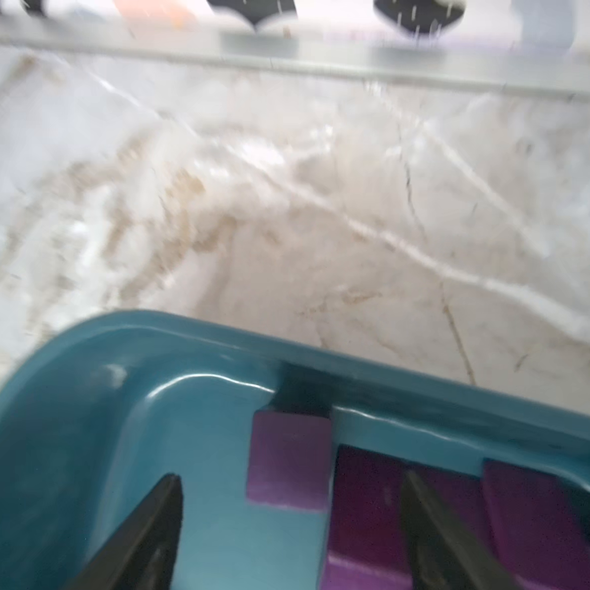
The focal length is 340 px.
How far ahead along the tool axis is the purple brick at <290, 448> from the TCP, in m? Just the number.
0.025
